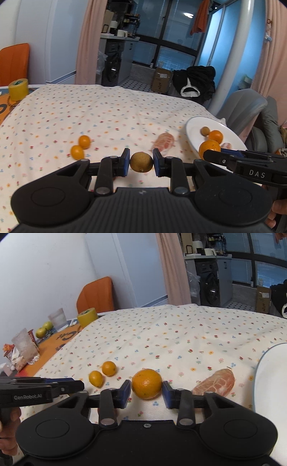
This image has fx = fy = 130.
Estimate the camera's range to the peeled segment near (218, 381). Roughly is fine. ~14 centimetres
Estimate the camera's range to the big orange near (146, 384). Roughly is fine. ~14 centimetres
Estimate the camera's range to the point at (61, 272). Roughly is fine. ~90 centimetres
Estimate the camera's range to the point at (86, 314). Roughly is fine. ~44 centimetres
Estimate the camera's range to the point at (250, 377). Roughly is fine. ~14 centimetres
